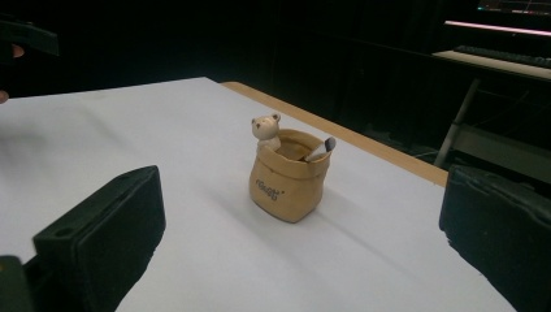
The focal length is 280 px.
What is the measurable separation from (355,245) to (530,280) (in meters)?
0.241

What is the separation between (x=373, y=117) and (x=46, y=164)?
158.9 centimetres

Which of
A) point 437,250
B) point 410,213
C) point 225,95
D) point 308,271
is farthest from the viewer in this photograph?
point 225,95

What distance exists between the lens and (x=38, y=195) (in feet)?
0.969

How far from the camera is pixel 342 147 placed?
0.483 m

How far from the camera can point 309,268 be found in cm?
25.9

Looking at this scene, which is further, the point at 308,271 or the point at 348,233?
the point at 348,233

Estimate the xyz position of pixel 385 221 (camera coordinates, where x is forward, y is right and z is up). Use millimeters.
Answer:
(329, 129, -77)

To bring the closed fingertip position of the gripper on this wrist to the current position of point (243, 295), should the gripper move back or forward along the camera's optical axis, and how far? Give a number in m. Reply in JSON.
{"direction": "forward", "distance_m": 0.116}

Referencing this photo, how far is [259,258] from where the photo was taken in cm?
26.3

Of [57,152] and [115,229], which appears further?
[57,152]

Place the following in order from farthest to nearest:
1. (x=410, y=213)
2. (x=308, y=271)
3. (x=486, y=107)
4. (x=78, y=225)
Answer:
(x=486, y=107) > (x=410, y=213) > (x=308, y=271) > (x=78, y=225)

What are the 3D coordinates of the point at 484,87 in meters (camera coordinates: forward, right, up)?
(1.513, 1.129, 0.367)

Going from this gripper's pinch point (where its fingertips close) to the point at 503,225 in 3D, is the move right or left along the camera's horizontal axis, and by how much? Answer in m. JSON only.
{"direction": "right", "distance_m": 0.045}

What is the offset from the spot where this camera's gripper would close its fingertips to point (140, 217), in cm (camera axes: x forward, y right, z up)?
(-4.0, -4.3, -0.9)

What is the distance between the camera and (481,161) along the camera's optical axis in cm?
155.4

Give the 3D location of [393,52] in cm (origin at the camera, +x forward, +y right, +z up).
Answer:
(111.9, 47.0, 41.0)

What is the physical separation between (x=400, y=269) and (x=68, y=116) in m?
0.525

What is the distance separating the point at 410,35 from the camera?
1.645 meters

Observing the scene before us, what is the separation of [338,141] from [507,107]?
1564 millimetres

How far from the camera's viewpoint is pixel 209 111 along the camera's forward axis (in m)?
0.551

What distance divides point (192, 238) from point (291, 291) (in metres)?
0.106

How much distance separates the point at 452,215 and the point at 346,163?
1.193 feet

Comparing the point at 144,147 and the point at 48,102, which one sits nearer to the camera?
the point at 144,147

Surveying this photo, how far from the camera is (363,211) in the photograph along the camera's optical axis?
0.340 meters

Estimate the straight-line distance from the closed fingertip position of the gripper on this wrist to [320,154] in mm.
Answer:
157

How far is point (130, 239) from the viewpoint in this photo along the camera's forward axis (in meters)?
0.068
